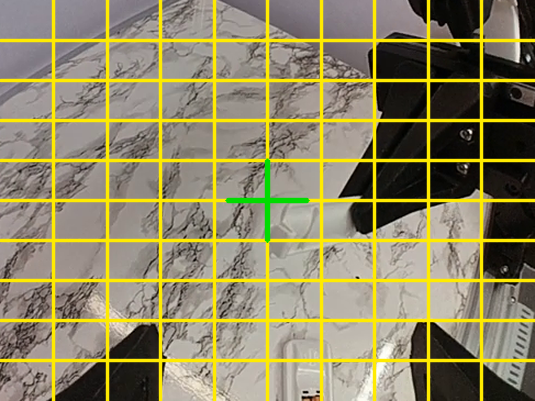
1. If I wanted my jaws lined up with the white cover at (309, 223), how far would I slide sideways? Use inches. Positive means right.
0.3
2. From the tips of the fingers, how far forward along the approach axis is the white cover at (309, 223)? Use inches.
1.7
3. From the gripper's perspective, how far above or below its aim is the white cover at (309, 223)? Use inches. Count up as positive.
0.5
